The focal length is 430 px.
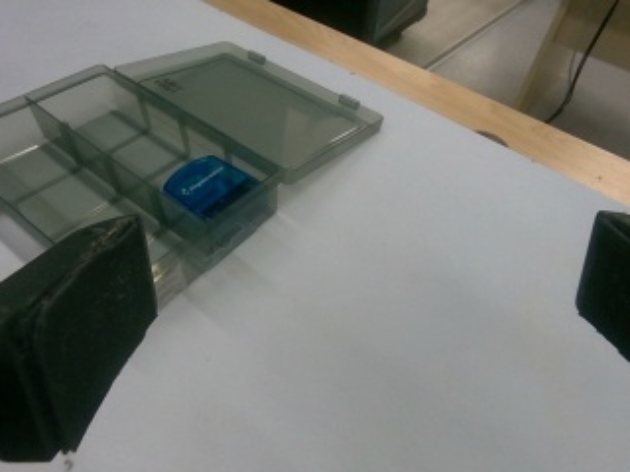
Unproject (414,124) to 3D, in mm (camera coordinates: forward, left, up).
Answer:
(399, -94, 105)

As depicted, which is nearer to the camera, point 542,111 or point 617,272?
point 617,272

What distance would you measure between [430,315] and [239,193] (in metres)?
0.152

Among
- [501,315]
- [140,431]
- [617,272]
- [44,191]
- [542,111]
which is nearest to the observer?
[617,272]

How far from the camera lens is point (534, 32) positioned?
2169 millimetres

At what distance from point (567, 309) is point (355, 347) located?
144 millimetres

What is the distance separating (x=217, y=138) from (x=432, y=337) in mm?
202

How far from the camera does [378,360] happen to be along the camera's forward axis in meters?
0.246

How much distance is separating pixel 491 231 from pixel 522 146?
5.95 inches

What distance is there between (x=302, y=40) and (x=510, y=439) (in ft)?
1.594

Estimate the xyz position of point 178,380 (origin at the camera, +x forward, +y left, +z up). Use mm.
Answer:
(235, 74, -78)

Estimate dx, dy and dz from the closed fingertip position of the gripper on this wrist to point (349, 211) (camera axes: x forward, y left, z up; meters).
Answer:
(0.211, -0.012, 0.025)

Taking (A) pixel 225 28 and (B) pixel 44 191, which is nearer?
(B) pixel 44 191

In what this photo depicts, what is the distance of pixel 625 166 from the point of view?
40.3 cm

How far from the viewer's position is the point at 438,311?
10.56 inches

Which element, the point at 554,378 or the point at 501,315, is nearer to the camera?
the point at 554,378

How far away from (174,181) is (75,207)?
0.074 m

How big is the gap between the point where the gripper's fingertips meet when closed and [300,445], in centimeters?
14.5

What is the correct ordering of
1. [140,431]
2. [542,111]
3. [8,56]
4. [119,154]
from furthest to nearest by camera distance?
[542,111]
[8,56]
[119,154]
[140,431]

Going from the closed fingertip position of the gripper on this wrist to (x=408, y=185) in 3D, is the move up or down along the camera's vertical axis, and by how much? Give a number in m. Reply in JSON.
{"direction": "up", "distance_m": 0.047}

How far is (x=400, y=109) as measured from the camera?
41.4 centimetres

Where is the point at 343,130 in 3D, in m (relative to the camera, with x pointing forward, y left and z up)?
(0.379, -0.026, 0.093)

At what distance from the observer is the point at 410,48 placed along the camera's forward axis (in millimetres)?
1984

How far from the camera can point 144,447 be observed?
21.3 centimetres

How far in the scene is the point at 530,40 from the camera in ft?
6.917

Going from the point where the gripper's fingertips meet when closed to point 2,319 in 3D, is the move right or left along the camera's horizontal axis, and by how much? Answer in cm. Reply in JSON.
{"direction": "left", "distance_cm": 5.2}

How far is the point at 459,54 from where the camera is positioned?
1964mm
